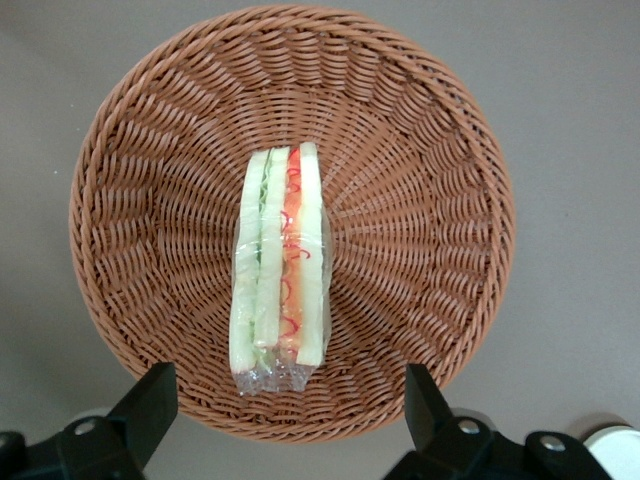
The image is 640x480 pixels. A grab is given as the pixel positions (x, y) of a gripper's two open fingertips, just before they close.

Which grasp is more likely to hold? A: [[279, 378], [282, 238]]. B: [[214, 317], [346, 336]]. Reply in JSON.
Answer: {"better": "B", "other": "slips"}

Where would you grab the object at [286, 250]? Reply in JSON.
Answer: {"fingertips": [[214, 266], [346, 248]]}

